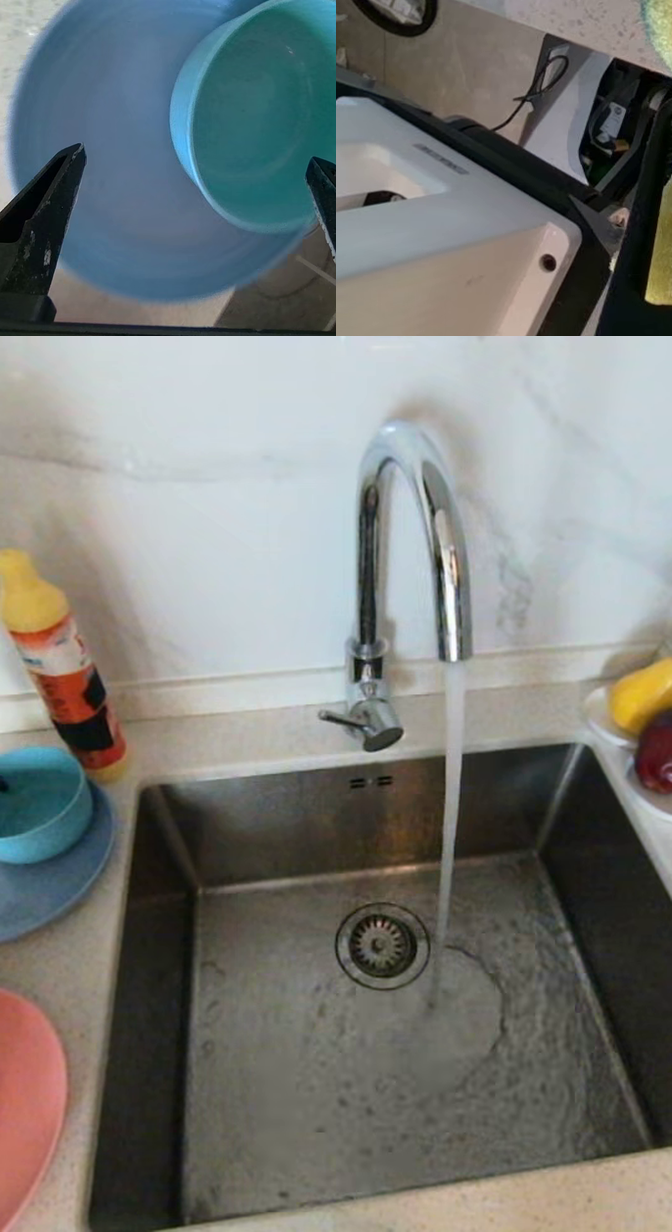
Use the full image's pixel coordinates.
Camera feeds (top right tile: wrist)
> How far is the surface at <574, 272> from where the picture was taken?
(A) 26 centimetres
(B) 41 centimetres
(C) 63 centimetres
(B)
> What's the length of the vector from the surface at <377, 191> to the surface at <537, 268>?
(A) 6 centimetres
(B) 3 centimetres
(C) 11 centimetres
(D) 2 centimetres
(C)
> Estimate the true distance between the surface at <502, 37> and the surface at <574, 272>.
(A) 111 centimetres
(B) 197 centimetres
(A)
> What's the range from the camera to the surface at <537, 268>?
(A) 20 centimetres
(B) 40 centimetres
(B)
